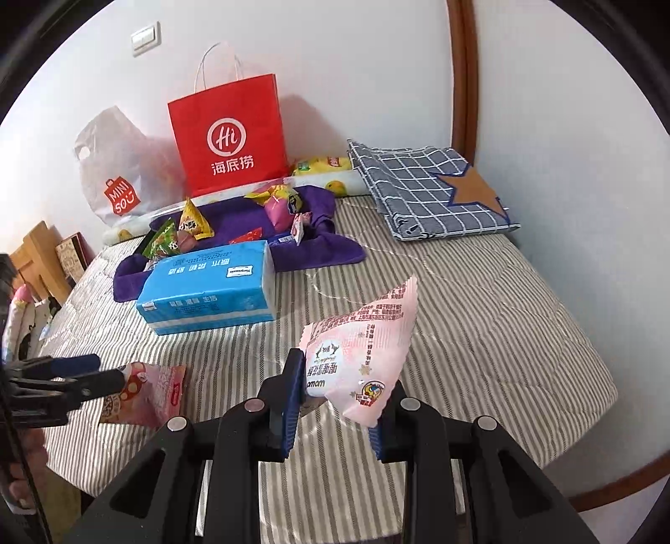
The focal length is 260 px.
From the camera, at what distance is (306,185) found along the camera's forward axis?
1.512 ft

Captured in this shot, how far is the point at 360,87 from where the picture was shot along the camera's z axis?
477 millimetres

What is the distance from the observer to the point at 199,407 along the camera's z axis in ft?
0.652

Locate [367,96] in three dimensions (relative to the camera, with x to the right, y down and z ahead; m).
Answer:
(0.089, -0.477, 0.495)

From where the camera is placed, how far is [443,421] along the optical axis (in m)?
0.067

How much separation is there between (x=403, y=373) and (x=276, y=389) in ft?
0.526

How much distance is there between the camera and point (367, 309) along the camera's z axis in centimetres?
9.6

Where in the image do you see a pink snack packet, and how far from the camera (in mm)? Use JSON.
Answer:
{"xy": [360, 356], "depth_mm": 85}

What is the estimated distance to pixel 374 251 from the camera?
0.355 meters

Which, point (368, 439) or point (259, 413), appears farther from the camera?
point (368, 439)

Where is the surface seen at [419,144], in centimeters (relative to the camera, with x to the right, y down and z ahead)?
(24.1, -39.9, 58.8)

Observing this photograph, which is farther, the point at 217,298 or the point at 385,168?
the point at 385,168

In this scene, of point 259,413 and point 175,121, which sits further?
point 175,121

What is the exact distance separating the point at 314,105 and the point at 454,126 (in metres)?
0.380

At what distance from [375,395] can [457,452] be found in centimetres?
3.4

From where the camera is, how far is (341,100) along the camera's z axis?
0.498 metres

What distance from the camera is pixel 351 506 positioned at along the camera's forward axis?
5.42 inches

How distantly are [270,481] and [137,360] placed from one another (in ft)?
0.688
